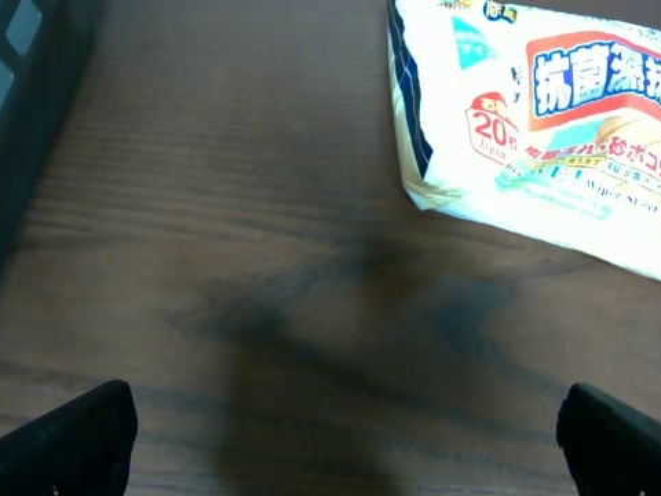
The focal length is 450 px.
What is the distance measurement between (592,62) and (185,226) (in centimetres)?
19.1

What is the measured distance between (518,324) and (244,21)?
22.2 centimetres

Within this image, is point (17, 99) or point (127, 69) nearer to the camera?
point (17, 99)

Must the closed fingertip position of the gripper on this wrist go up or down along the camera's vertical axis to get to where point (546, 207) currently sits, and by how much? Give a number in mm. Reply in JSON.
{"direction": "up", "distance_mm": 50}

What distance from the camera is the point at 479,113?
17.4 centimetres

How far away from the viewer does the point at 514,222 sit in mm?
184

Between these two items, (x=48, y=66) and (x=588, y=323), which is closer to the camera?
(x=588, y=323)

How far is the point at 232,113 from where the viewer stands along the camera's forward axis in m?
0.234

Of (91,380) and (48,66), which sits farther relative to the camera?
(48,66)

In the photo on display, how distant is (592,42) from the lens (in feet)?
0.599

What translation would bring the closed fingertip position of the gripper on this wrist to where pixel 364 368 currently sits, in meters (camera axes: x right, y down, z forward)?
(0.012, 0.015, 0.086)

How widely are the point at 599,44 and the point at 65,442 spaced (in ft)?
0.736

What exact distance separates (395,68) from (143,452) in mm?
188

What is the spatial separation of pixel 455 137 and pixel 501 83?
35 mm

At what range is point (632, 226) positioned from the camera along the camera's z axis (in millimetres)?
175

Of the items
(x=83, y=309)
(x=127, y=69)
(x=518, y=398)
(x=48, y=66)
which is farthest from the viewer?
(x=127, y=69)

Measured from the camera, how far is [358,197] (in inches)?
8.31

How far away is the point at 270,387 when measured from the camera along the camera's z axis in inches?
7.09

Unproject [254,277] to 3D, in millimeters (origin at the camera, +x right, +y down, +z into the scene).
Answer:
(-33, 13, 199)

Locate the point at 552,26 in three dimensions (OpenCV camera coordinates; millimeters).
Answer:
(97, -96, 190)

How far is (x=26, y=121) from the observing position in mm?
213

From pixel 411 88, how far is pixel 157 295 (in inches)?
5.47

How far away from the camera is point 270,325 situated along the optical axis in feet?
0.622

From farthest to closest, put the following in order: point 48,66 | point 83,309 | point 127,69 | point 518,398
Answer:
point 127,69 > point 48,66 > point 83,309 > point 518,398

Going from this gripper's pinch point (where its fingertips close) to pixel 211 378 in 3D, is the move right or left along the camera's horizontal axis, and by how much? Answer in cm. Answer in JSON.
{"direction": "left", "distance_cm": 5.0}

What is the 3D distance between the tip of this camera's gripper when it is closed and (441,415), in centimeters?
9.4

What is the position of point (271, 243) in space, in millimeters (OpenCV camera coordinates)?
(-26, -2, 204)
